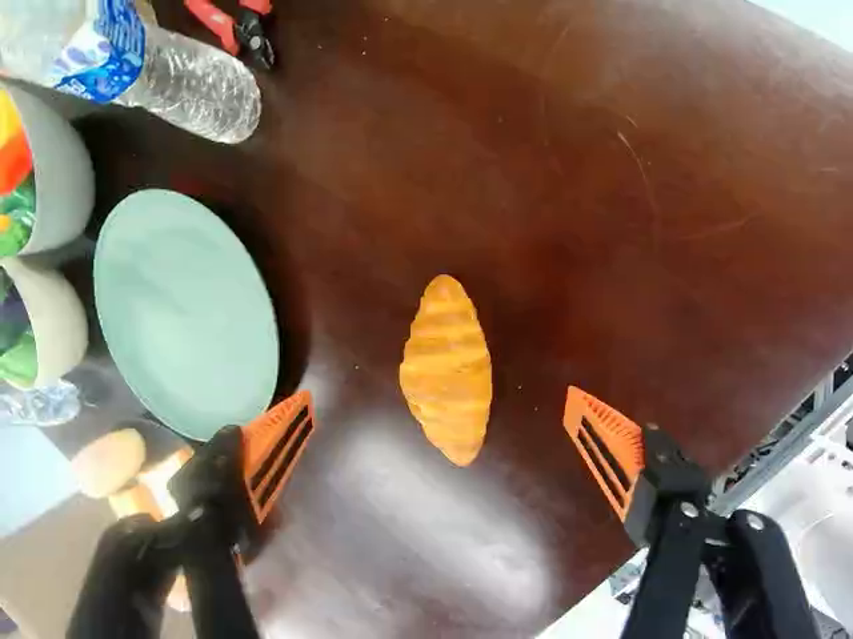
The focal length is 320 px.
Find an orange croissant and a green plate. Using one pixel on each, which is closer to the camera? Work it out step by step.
Orange croissant: at (445, 369), depth ≈ 20.7 cm
Green plate: at (181, 298), depth ≈ 31.5 cm
Compare the depths: 20.7 < 31.5
Closer: orange croissant
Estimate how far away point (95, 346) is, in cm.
39.3
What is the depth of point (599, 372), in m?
0.217
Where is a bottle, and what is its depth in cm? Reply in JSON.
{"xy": [101, 56], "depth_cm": 15.1}
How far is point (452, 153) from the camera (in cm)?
21.3
